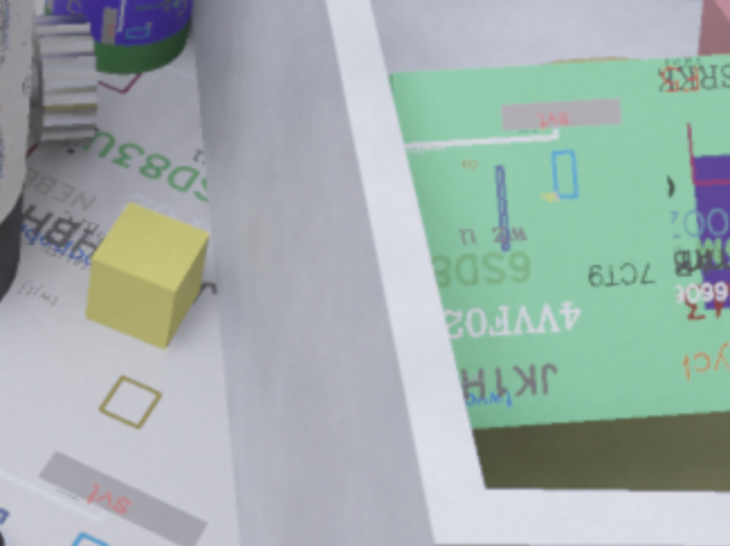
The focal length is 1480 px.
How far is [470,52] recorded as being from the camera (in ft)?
2.040

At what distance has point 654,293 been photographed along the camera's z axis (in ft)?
1.239

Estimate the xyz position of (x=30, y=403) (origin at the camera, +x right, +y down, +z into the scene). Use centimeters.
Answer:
(-10.5, 4.1, 45.9)

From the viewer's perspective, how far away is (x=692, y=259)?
1.244 ft

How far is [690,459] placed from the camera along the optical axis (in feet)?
1.559

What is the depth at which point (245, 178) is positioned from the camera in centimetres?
45.3

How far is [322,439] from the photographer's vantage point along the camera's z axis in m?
0.336

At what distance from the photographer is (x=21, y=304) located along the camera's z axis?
485 millimetres

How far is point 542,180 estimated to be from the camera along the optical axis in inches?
14.71

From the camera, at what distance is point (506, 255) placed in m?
0.372
